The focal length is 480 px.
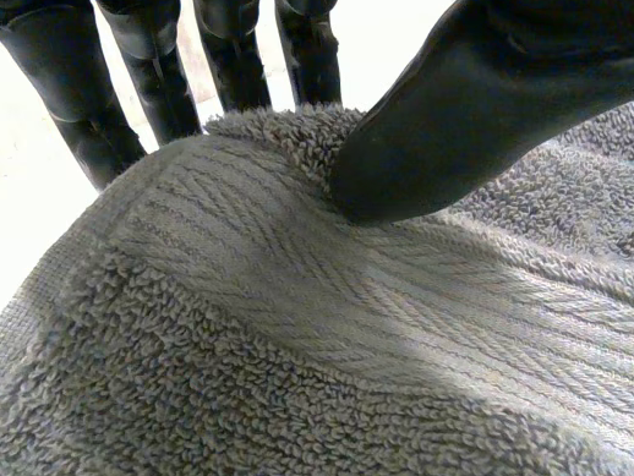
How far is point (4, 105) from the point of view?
1.843 feet

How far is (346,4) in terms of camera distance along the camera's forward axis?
72.5 centimetres

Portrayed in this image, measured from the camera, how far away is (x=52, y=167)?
576 millimetres

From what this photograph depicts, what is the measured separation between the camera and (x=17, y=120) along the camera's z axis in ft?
1.880

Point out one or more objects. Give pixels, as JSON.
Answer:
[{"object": "towel", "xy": [277, 393]}]

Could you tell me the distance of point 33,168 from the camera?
0.591 m
